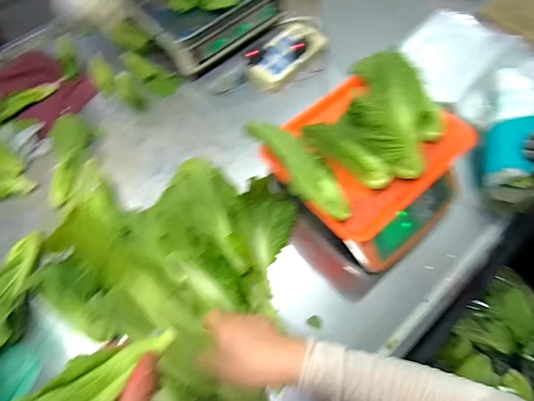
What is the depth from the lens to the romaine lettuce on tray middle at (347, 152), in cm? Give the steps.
Edges: (307, 125), (385, 187)
Actual size parallel to the image plane ≈ 16.0 cm
Size in the image = √((385 − 307)² + (187 − 125)²) = 100 px
Focal length ≈ 330 px
Depth = focal length × actual size / size in the image = 330 × 16.0 / 100 = 52.8 cm
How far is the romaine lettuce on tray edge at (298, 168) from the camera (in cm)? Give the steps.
Edges: (264, 122), (341, 220)
Actual size parallel to the image plane ≈ 18.8 cm
Size in the image = √((341 − 264)² + (220 − 122)²) = 125 px
Depth = focal length × actual size / size in the image = 330 × 18.8 / 125 = 49.6 cm
